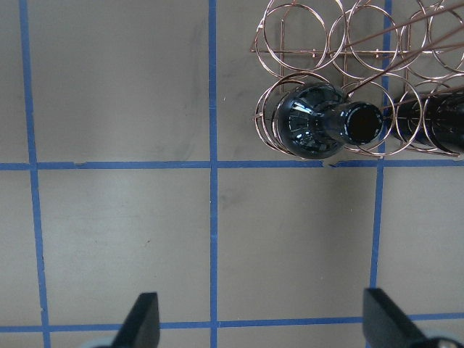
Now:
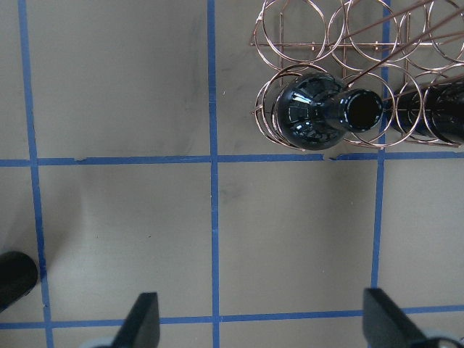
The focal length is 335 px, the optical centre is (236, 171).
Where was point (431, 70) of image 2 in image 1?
[432, 79]
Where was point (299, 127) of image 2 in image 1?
[299, 136]
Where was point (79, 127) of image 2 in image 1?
[79, 132]
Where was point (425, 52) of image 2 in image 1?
[426, 61]
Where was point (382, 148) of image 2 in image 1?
[381, 157]
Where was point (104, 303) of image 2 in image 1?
[102, 307]
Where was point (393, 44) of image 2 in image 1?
[393, 52]
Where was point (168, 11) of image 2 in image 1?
[169, 17]
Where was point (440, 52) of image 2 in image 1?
[440, 62]
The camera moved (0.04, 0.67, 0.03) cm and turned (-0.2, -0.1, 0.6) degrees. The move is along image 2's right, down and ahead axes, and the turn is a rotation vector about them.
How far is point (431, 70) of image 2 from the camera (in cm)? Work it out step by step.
In image 1: (432, 79)
Lens distortion: small
With the camera's turn undone = (432, 79) rotated by (0.2, 0.1, -0.6) degrees = (432, 76)
Disparity in y = 76 - 70 = 6 px, too small to triangulate
Depth ~ 42.1 cm
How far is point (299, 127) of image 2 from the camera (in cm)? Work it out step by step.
In image 1: (299, 136)
Lens distortion: small
With the camera's turn undone = (299, 136) rotated by (0.2, 0.1, -0.6) degrees = (299, 134)
Disparity in y = 134 - 127 = 7 px, too small to triangulate
Depth ~ 29.5 cm
